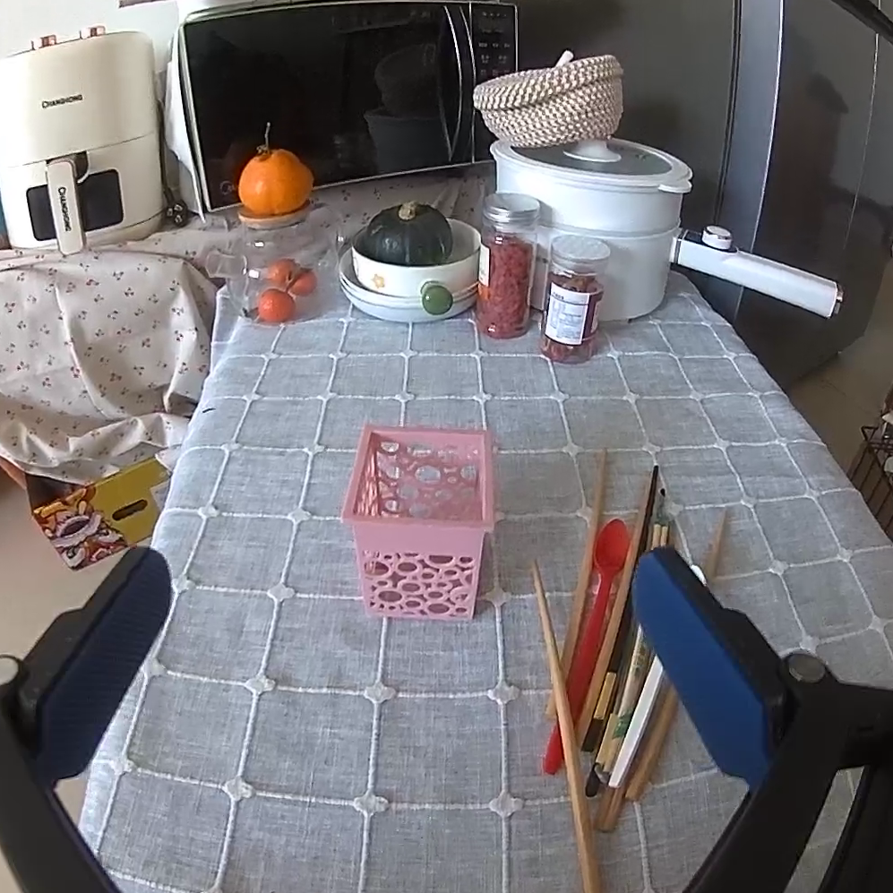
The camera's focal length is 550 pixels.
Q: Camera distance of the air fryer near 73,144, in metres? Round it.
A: 0.53 metres
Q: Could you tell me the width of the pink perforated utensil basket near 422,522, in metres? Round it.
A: 0.07 metres
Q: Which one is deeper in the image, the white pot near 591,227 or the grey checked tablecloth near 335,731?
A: The white pot
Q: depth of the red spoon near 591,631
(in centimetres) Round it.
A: 30 centimetres
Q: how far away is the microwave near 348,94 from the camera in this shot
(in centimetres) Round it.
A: 61 centimetres
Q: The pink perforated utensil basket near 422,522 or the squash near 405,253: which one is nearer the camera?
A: The pink perforated utensil basket
